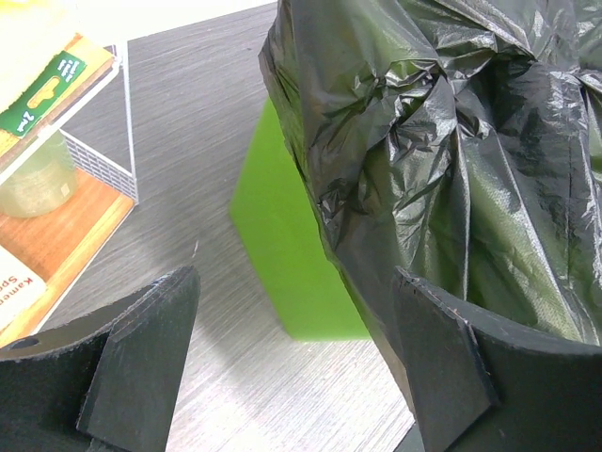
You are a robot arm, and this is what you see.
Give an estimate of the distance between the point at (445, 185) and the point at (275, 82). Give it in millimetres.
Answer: ~126 mm
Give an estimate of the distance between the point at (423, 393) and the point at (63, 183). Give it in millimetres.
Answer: ~428 mm
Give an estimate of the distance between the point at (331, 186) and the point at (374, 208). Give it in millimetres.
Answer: ~26 mm
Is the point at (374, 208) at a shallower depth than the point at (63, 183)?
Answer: yep
